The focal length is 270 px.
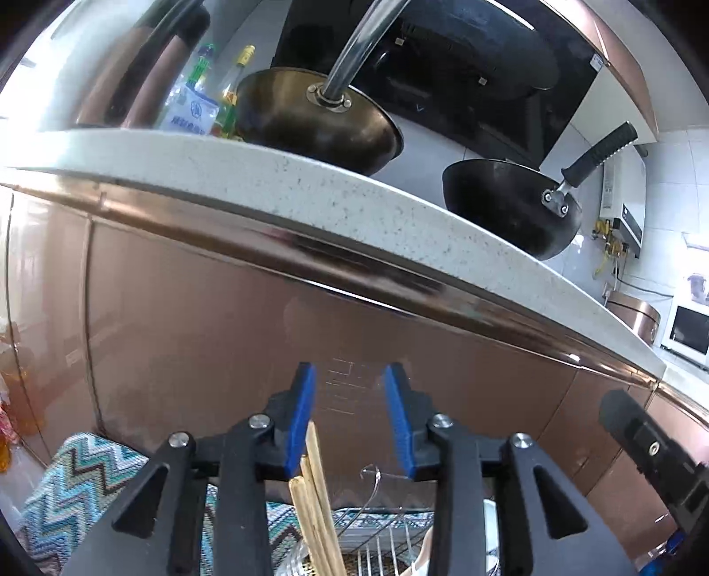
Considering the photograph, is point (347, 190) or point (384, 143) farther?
point (384, 143)

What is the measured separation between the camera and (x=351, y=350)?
8.16 inches

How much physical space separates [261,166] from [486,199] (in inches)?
15.88

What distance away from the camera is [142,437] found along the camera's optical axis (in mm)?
214

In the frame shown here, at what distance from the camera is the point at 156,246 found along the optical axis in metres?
0.171

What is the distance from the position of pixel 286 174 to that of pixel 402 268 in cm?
10.5

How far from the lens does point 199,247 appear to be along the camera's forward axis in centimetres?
17.6

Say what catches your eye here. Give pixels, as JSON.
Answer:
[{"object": "wire dish rack", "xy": [390, 532]}]

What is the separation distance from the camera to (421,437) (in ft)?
0.244

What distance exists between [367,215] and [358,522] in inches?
12.87

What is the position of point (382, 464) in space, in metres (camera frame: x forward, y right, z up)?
(0.244, 0.033, -0.172)

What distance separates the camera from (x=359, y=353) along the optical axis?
0.209 meters

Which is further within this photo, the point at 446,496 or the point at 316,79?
the point at 316,79

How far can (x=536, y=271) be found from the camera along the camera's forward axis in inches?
7.85

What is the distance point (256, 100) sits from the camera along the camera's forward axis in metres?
0.319

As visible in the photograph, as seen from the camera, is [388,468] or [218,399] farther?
[388,468]

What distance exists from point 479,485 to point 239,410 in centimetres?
21.6

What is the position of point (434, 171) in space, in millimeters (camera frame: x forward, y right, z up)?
(731, 250, 383)
